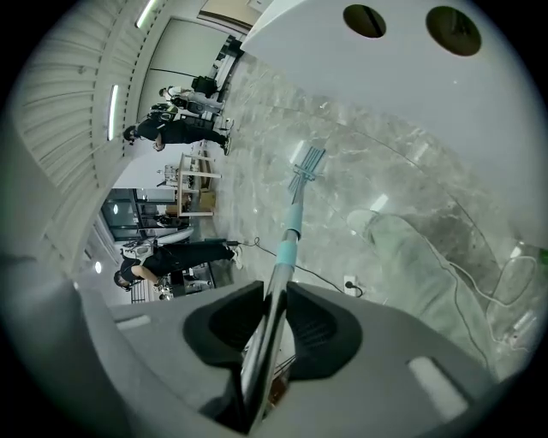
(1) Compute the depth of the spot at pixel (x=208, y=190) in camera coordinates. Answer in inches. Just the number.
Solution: 104.5
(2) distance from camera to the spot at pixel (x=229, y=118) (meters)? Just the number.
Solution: 2.167
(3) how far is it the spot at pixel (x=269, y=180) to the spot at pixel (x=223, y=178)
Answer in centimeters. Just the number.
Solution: 144.3
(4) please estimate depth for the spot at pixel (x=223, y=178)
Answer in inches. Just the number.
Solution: 85.7
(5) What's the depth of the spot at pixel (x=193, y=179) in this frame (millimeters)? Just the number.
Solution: 3832
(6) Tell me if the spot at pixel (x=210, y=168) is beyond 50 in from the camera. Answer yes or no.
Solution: Yes.
